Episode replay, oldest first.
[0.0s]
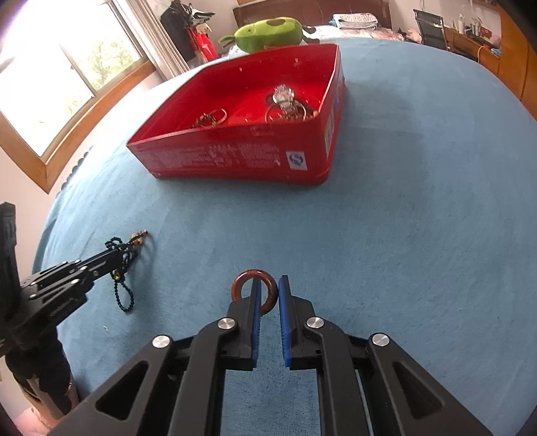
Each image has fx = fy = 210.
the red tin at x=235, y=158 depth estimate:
7 inches.
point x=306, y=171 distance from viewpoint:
7 inches.
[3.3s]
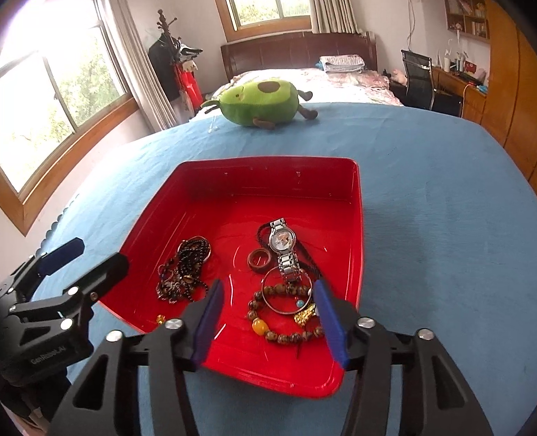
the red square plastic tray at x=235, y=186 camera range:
12 inches.
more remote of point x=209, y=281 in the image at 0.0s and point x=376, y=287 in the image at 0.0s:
Point x=209, y=281 in the image at 0.0s.
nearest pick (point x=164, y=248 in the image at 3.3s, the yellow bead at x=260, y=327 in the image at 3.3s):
The yellow bead at x=260, y=327 in the image at 3.3s.
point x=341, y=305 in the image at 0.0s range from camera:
5 inches.
